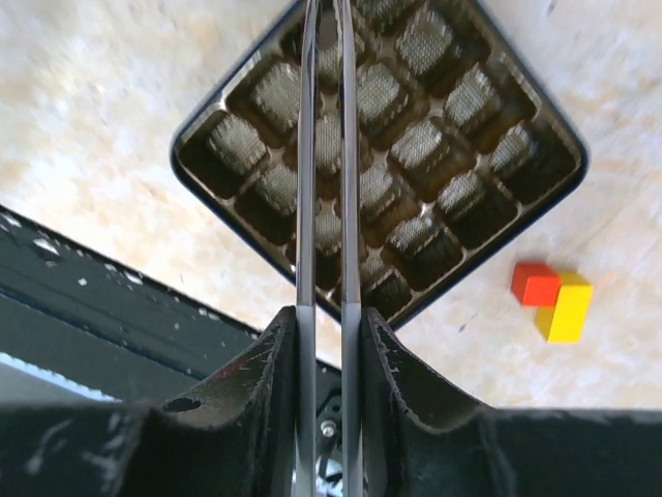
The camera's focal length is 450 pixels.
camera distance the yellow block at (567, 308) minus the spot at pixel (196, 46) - 4.3 cm.
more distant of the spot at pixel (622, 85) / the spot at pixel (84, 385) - The spot at pixel (84, 385).
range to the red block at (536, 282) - 32.2 cm.
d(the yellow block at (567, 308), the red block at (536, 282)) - 3.5 cm.
